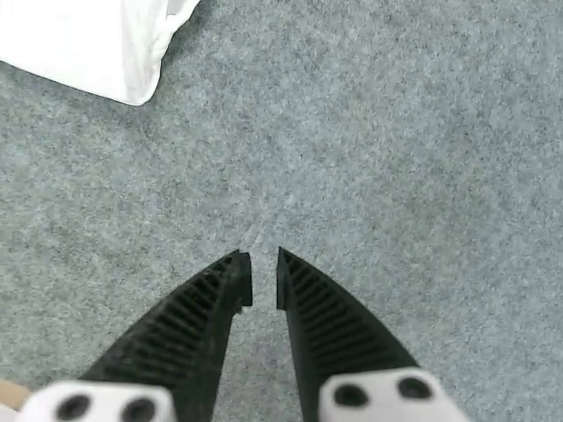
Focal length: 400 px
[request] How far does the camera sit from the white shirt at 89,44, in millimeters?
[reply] 235
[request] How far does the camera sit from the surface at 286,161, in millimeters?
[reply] 276
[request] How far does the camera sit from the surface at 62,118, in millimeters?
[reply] 245
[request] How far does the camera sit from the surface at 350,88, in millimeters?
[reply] 274
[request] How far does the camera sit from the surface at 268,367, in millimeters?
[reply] 305
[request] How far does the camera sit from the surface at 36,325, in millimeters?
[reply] 265
